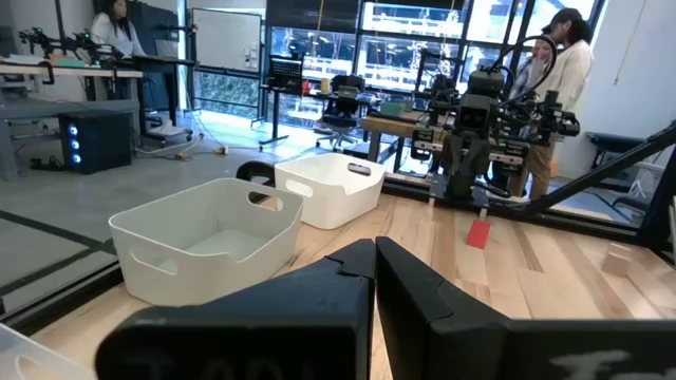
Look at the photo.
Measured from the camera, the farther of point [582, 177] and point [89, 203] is point [89, 203].
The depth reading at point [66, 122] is 2.69 meters.
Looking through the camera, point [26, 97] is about 2.97 meters away.
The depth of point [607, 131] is 3.76 meters.
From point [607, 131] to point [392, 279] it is 4.76 meters.
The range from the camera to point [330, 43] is 4.33 meters.
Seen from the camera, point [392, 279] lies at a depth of 0.08 meters.
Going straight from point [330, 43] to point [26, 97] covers 3.13 meters.
